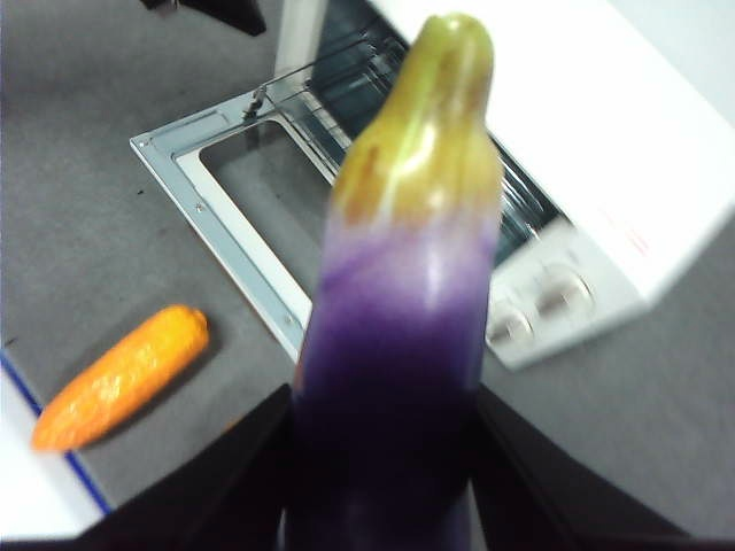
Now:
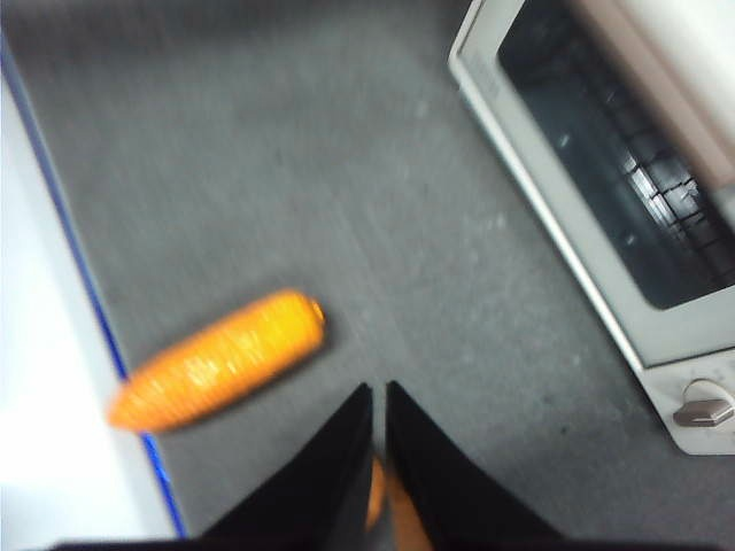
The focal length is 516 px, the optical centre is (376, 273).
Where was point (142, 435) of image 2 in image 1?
[65, 455]
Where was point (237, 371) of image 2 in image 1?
[138, 381]
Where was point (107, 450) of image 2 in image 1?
[36, 475]
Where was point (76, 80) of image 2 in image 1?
out of view
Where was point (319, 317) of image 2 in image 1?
[203, 322]
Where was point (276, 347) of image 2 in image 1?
[169, 354]
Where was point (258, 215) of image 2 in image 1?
[133, 248]
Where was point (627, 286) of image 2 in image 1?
hidden
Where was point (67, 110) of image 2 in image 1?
out of view
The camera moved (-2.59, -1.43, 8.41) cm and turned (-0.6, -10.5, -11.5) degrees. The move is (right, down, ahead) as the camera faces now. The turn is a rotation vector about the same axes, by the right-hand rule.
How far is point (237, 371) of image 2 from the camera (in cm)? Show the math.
Same point in image 1: (138, 381)
Lens distortion: small
Without the rotation = (138, 381) rotated by (0.6, 10.5, 11.5) degrees = (230, 331)
Parallax in y = 331 - 371 = -40 px
Pixels from centre = 331 - 273 = 58 px
Depth = (focal length · move down - pixels from centre · move ahead) / parallax = (516 · (-1.43) - 58 · 8.41) / (-40) = (-737.88 - 487.78) / (-40) = -1225.66 / (-40) = 30.6 cm
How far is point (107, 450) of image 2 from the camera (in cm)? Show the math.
Same point in image 1: (36, 475)
Lens distortion: small
Without the rotation = (36, 475) rotated by (0.6, 10.5, 11.5) degrees = (130, 394)
Parallax in y = 394 - 450 = -56 px
Pixels from centre = 394 - 273 = 121 px
Depth = (focal length · move down - pixels from centre · move ahead) / parallax = (516 · (-1.43) - 121 · 8.41) / (-56) = (-737.88 - 1017.61) / (-56) = -1755.49 / (-56) = 31.3 cm
